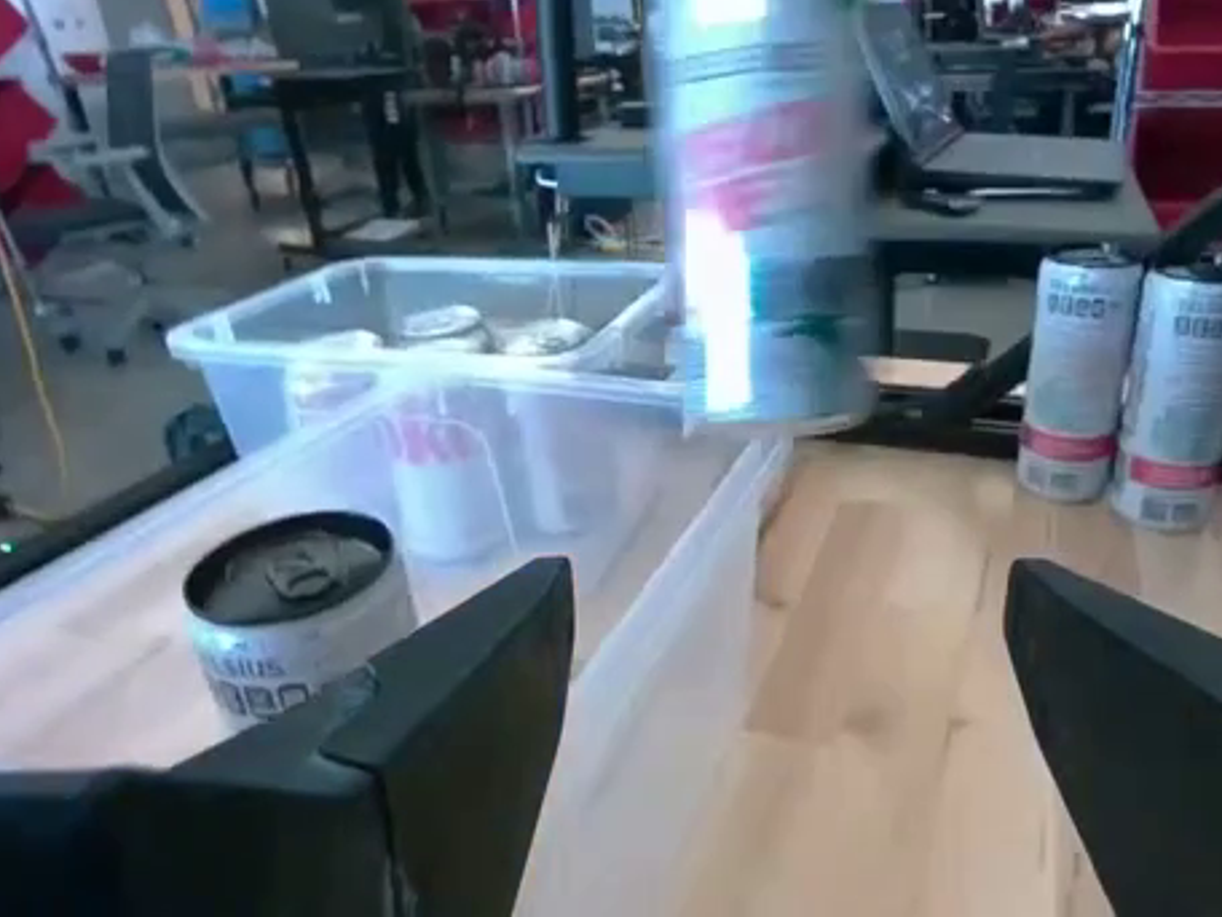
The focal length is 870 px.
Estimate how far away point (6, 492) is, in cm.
254.7
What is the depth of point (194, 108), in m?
4.177
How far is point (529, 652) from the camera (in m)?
0.087
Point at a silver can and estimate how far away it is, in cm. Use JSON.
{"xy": [1204, 296], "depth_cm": 45.6}
